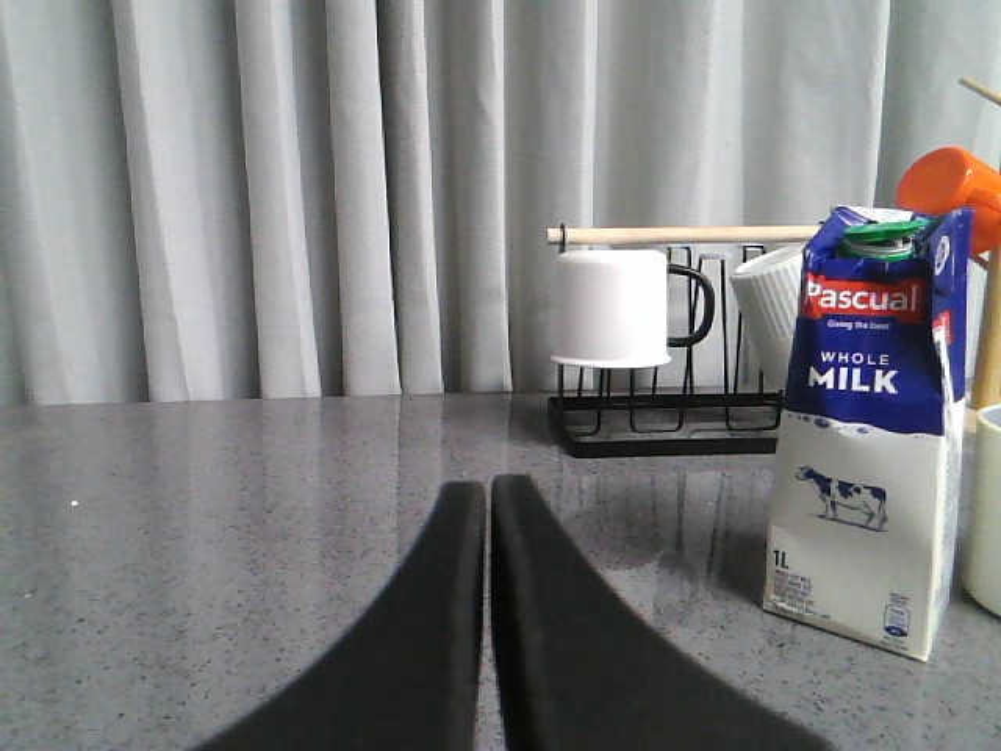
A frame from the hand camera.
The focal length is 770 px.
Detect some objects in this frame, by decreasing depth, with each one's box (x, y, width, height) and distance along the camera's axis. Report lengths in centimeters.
gray curtain: [0, 0, 1001, 404], 73.7 cm
black wire rack: [547, 225, 269, 233], 73.1 cm
orange cup: [896, 147, 105, 106], 64.3 cm
white mug: [729, 246, 73, 144], 58.8 cm
white mug: [552, 249, 163, 120], 56.8 cm
milk carton: [763, 207, 208, 453], 34.7 cm

